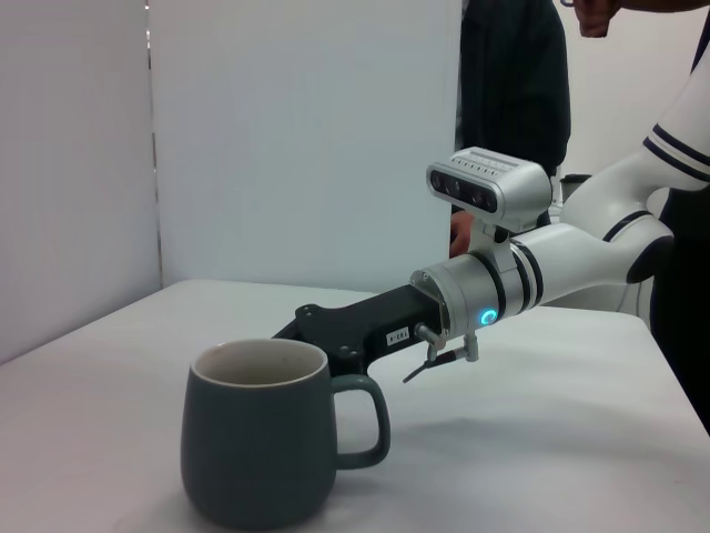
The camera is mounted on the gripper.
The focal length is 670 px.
Operator: Find the depth of point (94, 470). No need to be exact.
Robot: 45 cm
Operator: Find the depth of point (285, 366). No need to be exact.
Robot: 42 cm
Operator: Find the depth of point (155, 68). No need to be exact.
Robot: 90 cm
Operator: Find the depth of point (311, 210). No need to be exact.
Robot: 92 cm
